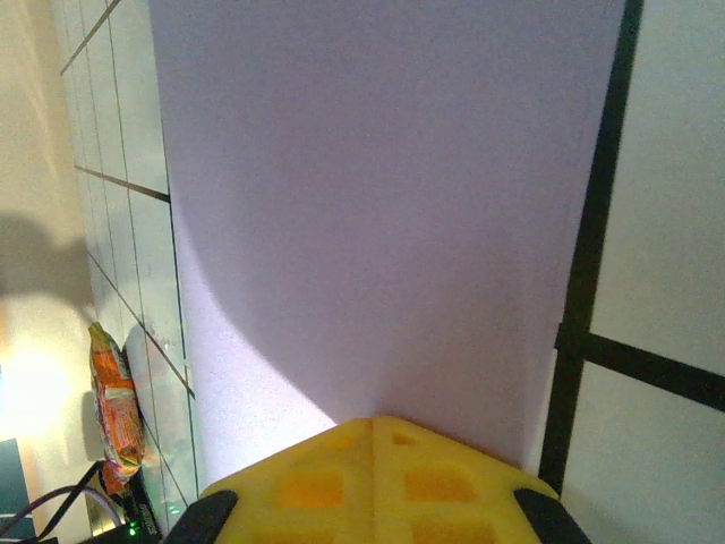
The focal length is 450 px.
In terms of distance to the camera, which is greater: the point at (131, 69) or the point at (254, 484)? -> My answer is the point at (131, 69).
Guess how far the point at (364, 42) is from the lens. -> The depth is 8.0 cm.
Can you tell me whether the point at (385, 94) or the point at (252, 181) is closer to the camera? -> Pretty sure it's the point at (385, 94).
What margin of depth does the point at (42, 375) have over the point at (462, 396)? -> The point at (42, 375) sits 53.9 cm further back.
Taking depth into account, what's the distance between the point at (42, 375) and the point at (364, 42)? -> I'd say 71.7 cm.
